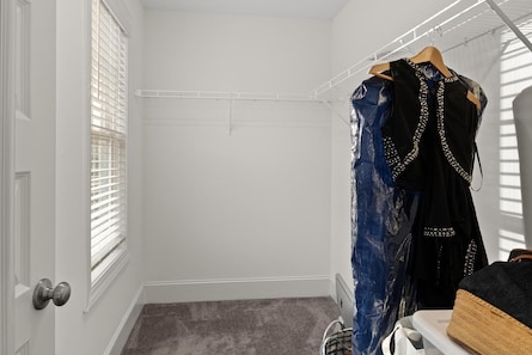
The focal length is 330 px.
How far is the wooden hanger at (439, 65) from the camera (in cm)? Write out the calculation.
Opposite edges: (369, 69), (480, 106)
Actual size: about 40.2 cm
Size in the image = sqrt((480 - 369)^2 + (106 - 69)^2) = 117 px
Distance = focal length * actual size / size in the image = 330 * 40.2 / 117 = 113.4 cm
